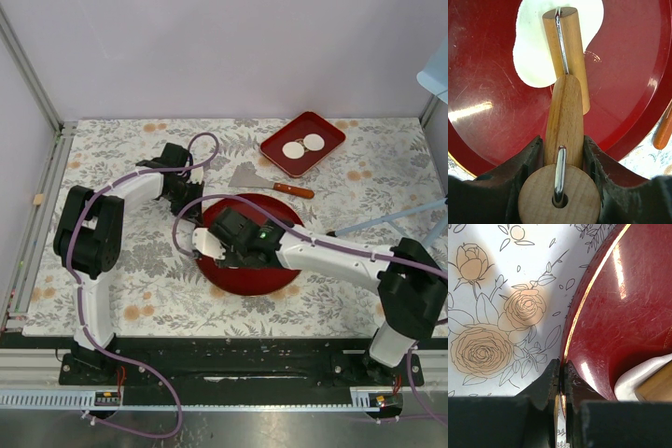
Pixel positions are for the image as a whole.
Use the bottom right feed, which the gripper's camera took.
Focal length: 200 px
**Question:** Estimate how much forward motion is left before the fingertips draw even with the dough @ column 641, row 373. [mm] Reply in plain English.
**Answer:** About 10 mm along the axis.

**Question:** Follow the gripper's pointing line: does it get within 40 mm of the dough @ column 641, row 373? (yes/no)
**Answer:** no

